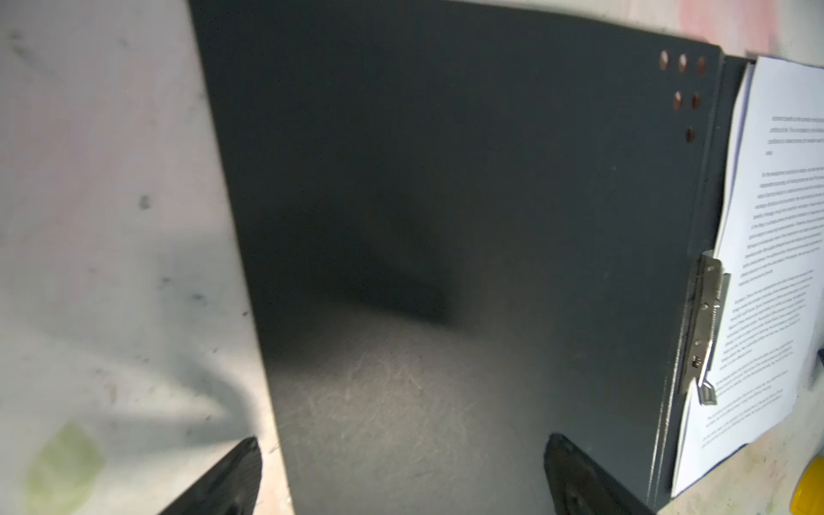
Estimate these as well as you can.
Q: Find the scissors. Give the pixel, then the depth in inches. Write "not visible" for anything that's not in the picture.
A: not visible
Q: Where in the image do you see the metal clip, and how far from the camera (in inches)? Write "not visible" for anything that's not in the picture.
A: 704,321, 7.7 in
